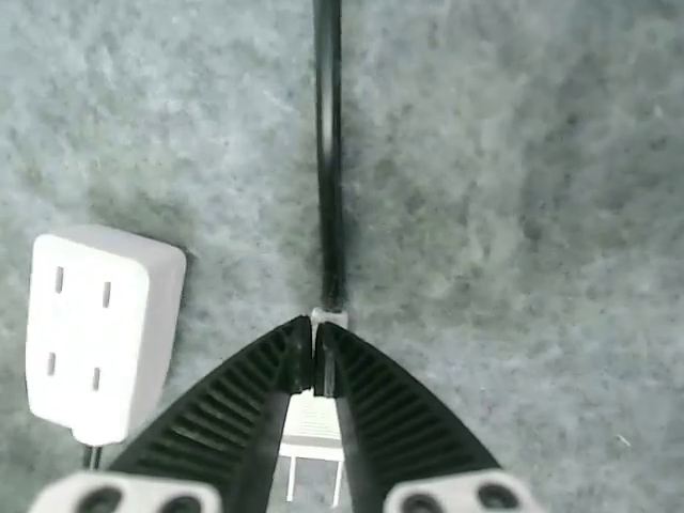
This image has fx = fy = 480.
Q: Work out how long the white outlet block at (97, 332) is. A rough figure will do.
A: 6 cm
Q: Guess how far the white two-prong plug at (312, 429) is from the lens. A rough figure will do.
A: 13 cm
